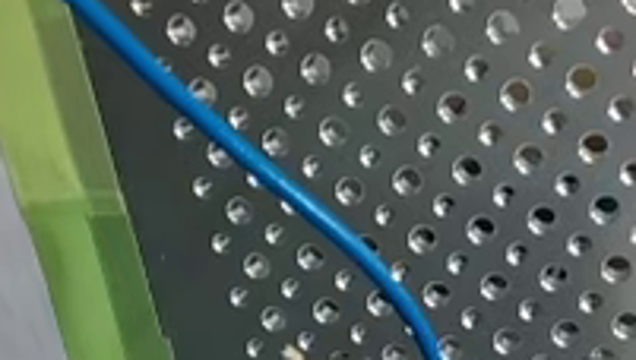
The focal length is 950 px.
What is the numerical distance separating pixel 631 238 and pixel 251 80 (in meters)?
0.130

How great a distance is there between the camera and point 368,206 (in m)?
0.312

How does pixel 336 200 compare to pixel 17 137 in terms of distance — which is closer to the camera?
pixel 336 200

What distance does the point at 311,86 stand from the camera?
308 millimetres

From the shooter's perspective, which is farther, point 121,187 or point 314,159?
point 121,187

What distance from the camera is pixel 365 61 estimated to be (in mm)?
300

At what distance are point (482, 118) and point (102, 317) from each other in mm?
160

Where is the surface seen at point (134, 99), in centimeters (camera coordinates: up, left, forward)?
(2.6, 5.9, 32.9)

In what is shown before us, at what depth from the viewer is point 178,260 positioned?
341 millimetres

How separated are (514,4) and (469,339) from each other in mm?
110

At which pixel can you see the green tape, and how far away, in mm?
(83,238), 350 mm

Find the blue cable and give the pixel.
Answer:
[216, 127]

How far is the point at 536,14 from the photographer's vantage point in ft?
0.916

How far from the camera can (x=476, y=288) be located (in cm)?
30.7

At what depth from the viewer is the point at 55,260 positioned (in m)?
0.357

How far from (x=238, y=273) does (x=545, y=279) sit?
0.106 metres

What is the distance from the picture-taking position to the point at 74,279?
0.357 m

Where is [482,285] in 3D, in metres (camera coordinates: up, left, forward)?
(-0.034, -0.053, 0.307)
